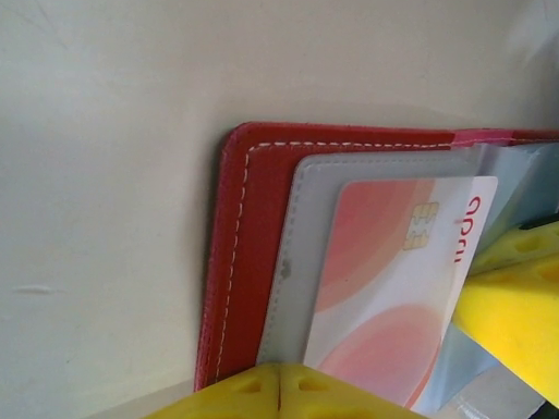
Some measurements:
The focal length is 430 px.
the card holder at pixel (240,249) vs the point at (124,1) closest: the point at (124,1)
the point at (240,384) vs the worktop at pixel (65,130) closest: the worktop at pixel (65,130)
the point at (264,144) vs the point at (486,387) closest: the point at (264,144)
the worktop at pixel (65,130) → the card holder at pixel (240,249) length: 3.3 centimeters
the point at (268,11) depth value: 6.6 centimeters
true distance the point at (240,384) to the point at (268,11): 6.4 centimeters
